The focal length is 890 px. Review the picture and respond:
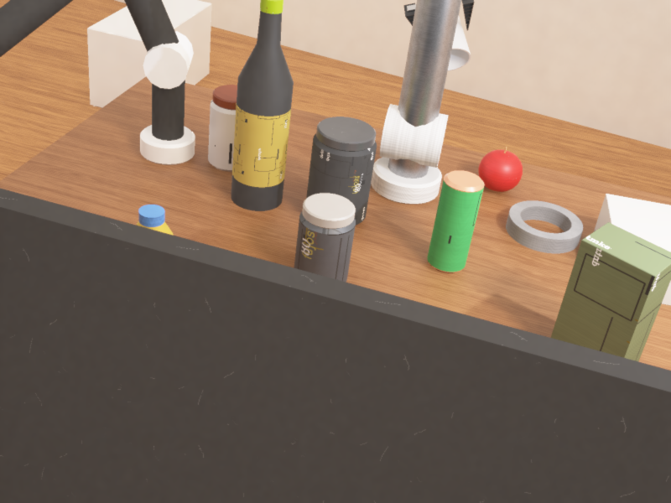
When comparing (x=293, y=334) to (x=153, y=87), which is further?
(x=153, y=87)

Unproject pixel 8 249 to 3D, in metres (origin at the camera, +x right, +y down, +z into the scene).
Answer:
(-0.215, -0.001, 0.583)

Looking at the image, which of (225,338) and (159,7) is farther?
(159,7)

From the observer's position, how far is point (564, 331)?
1059 mm

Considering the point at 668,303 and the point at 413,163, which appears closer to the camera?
the point at 668,303

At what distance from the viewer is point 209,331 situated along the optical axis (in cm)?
56.8

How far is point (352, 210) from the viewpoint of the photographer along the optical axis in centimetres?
109.3

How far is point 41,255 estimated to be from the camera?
577mm

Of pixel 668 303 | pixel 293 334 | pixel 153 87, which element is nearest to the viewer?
pixel 293 334

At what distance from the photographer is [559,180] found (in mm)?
1475

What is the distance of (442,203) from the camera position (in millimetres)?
1156

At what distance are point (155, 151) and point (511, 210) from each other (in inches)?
21.40

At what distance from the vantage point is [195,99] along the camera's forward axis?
157.6 cm

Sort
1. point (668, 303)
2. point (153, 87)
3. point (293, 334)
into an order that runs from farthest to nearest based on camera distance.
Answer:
point (153, 87)
point (668, 303)
point (293, 334)

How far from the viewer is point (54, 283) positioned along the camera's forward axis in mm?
587

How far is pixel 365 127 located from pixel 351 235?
0.21m

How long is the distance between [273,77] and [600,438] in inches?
30.68

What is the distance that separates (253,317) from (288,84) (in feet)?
2.29

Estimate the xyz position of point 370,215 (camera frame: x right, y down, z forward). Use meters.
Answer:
(0.051, -0.054, 1.309)

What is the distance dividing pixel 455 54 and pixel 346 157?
23.95 inches

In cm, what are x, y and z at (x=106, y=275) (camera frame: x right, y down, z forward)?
(-14.7, 1.5, 56.9)

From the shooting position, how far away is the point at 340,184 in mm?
1220

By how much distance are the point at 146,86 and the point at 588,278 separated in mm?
920
